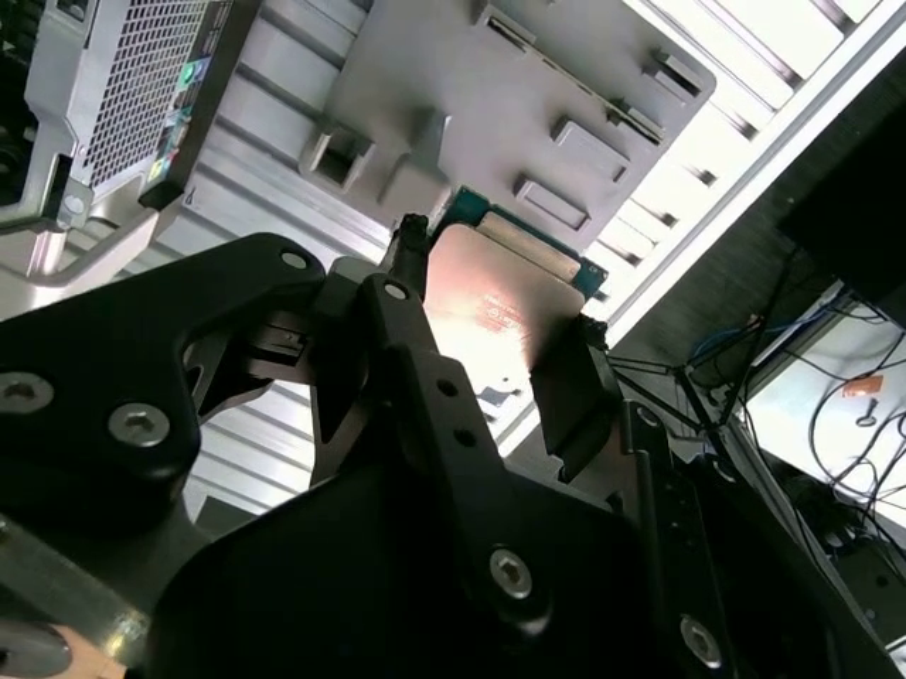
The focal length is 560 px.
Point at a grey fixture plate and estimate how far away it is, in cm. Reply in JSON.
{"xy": [426, 55], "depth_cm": 36.5}
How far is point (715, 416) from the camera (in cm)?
151.7
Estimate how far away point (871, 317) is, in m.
1.250
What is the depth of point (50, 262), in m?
0.277
